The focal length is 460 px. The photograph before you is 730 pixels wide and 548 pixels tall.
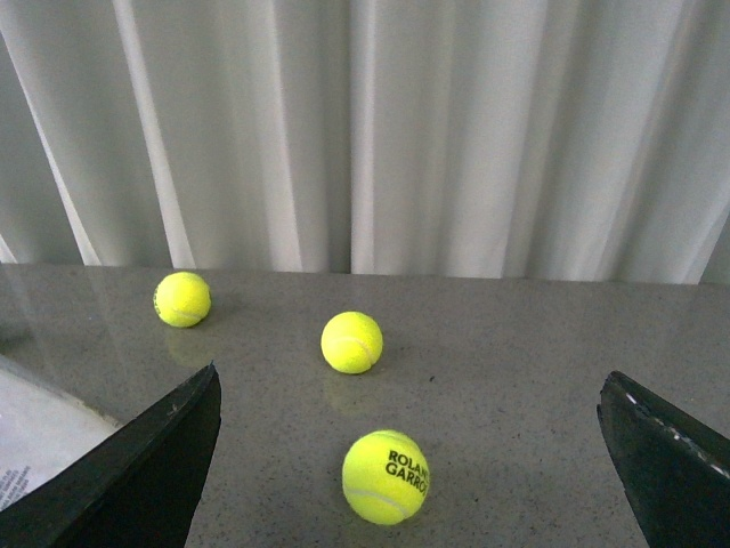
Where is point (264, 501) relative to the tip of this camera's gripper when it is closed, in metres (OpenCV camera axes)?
(-0.092, 0.161, 0.273)

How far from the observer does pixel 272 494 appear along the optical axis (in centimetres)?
37.9

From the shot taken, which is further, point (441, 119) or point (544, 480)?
point (441, 119)

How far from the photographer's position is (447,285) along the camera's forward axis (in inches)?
26.77

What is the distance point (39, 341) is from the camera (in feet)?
1.826

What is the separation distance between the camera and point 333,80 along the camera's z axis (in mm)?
588

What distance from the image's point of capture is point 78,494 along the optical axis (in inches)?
2.50

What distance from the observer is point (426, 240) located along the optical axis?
705mm

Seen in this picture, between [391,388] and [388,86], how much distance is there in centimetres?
36.1

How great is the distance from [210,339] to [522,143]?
1.540 feet

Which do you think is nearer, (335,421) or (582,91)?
(335,421)

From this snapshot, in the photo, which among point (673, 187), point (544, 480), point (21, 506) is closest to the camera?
point (21, 506)

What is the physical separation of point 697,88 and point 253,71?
564mm

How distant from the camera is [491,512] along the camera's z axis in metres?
0.367

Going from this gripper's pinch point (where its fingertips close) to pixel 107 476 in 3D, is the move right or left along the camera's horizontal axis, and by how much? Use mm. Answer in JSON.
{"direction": "left", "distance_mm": 46}

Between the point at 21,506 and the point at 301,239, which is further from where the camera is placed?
the point at 301,239

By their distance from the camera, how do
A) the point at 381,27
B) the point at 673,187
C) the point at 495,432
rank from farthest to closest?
the point at 673,187 → the point at 381,27 → the point at 495,432

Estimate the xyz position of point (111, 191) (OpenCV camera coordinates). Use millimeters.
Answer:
(-381, -132, 676)

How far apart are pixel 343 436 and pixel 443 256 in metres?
0.368

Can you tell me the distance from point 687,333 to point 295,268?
54.6 cm

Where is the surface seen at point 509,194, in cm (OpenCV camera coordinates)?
(19.9, -11.7, 62.8)

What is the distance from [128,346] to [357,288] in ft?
1.016

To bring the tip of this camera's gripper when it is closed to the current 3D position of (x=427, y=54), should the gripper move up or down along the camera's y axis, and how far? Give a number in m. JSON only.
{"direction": "up", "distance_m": 0.299}

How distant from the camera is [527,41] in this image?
52.3 centimetres

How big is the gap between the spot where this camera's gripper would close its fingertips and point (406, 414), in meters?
0.377

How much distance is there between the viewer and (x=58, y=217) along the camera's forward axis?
2.303 ft

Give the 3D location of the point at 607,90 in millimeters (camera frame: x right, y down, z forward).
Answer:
(303, -237, 564)
